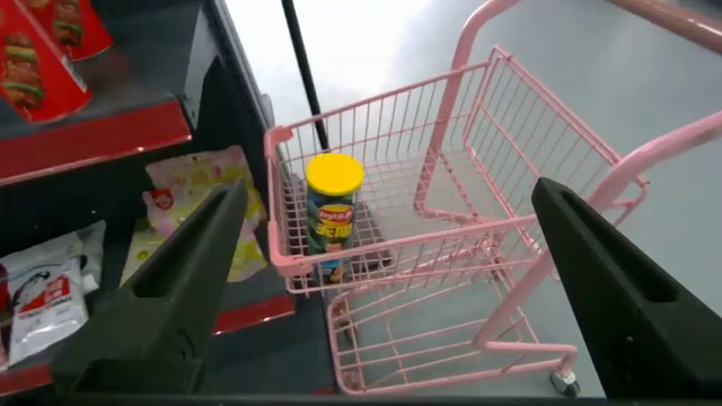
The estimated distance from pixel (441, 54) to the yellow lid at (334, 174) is one thousand nine hundred ninety-three millimetres.
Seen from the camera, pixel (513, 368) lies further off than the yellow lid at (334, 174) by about five hundred twenty-nine millimetres.
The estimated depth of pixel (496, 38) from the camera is two thousand three hundred forty-nine millimetres.
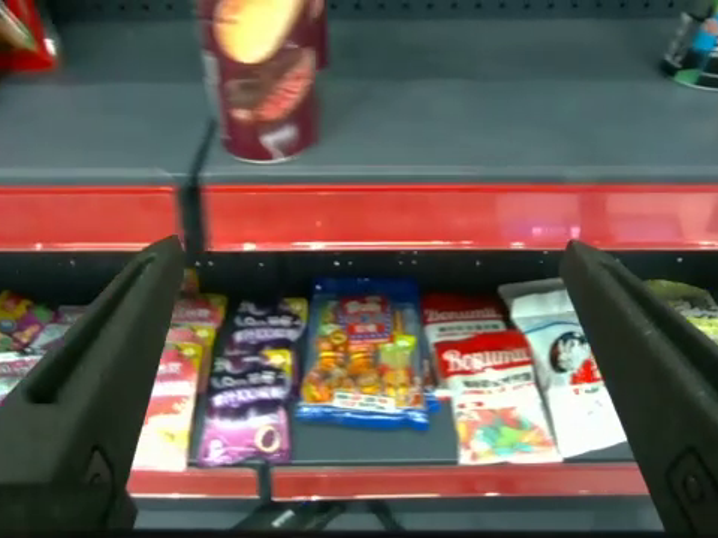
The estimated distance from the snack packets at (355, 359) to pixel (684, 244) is four hundred twenty-one millimetres.
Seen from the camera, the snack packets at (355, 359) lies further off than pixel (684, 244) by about three hundred forty-two millimetres.
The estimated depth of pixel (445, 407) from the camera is six hundred thirty-five millimetres.
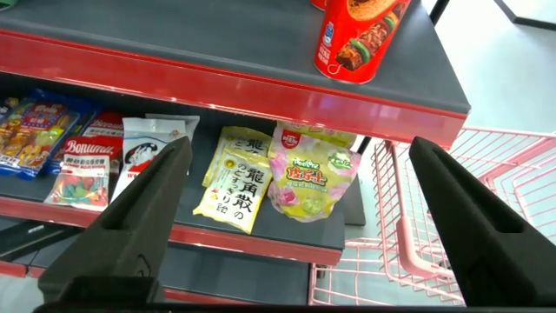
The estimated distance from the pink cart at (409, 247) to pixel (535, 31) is three thousand five hundred fifty-six millimetres.
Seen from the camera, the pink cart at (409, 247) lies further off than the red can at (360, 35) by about one hundred seventy-one millimetres.
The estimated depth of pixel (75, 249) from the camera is seventy-two millimetres.
